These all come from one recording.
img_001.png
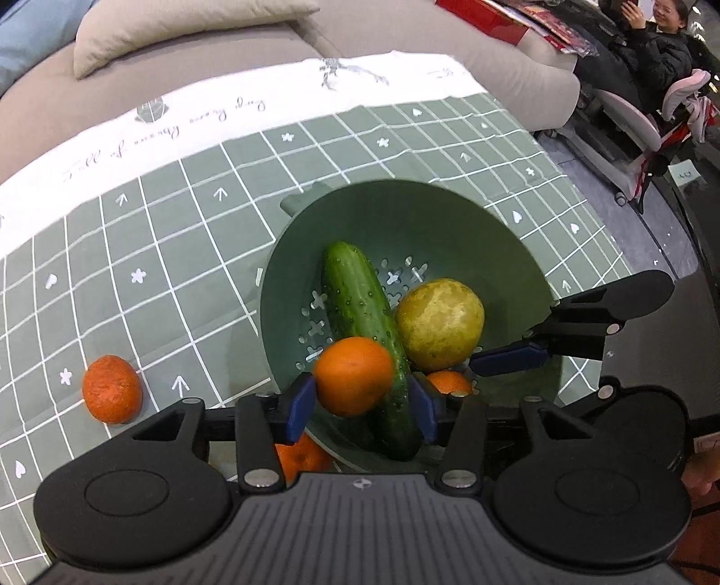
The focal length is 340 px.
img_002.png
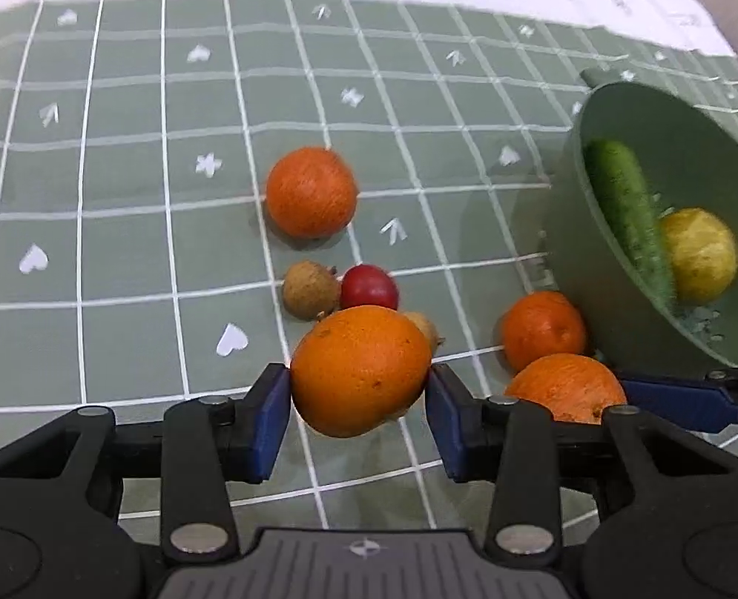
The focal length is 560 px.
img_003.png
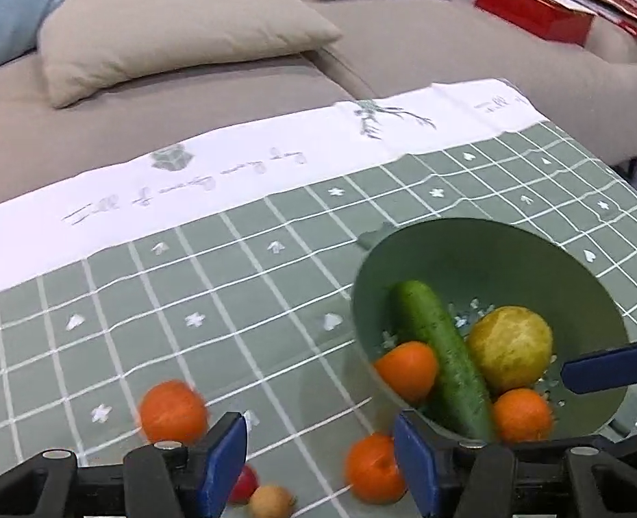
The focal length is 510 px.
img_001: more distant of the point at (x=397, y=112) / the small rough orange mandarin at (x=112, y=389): The point at (x=397, y=112)
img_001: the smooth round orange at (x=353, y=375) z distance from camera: 14.5cm
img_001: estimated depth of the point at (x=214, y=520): 4.6cm
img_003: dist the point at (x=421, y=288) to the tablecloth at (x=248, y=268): 15.8cm
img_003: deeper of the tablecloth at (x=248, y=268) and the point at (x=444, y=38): The point at (x=444, y=38)
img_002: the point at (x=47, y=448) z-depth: 8.3cm
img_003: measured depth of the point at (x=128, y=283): 42.8cm
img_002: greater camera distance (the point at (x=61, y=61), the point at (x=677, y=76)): The point at (x=677, y=76)
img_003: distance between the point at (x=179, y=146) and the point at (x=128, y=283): 22.6cm
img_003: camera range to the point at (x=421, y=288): 36.7cm
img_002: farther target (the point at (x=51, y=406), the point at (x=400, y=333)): The point at (x=51, y=406)
